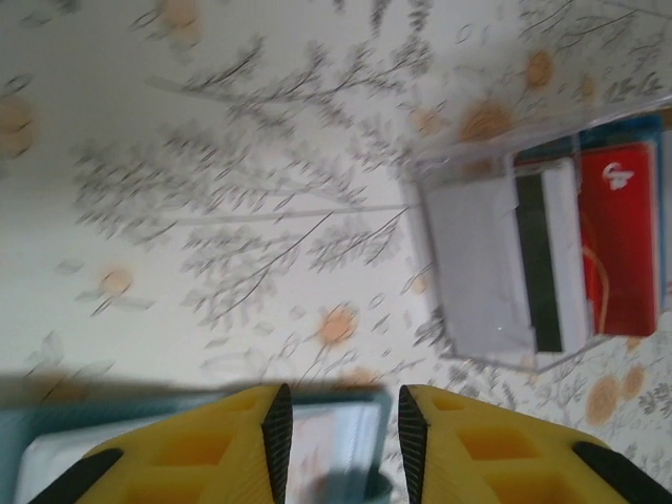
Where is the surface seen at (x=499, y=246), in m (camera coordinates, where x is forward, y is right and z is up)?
(0.176, 0.069, 0.003)

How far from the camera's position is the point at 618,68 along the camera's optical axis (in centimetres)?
25.3

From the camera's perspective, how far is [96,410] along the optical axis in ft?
0.455

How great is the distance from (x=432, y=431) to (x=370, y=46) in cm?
15.6

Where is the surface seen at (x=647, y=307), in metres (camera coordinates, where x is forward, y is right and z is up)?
(0.176, 0.134, -0.024)

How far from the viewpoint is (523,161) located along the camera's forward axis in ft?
0.565

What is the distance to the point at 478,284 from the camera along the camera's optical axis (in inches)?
7.34

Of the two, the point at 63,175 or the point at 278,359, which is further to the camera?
the point at 278,359

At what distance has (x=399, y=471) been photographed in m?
0.215

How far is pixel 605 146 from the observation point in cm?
16.8

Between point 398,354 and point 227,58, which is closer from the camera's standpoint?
point 227,58

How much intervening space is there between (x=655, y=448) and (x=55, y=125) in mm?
479

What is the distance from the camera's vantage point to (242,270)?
0.159 m

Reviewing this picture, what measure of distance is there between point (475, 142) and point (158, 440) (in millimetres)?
184

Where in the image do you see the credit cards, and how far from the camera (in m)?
(617,235), 0.171 m

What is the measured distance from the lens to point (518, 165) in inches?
6.80

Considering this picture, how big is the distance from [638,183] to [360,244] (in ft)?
0.376

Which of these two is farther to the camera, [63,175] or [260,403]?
[63,175]
